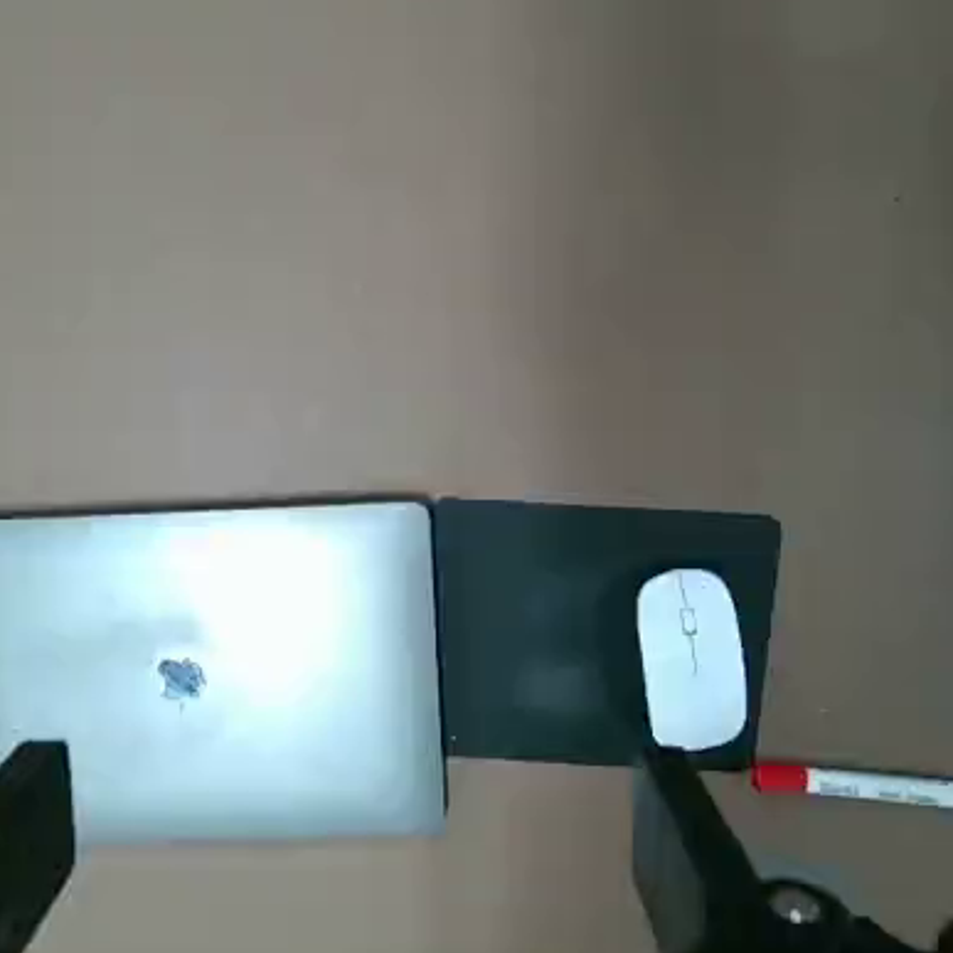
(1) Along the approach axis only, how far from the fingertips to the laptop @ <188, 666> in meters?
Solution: 0.402
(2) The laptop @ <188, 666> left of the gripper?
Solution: Yes.
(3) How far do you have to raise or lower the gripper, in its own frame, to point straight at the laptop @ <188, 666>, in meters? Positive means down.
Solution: 0.135
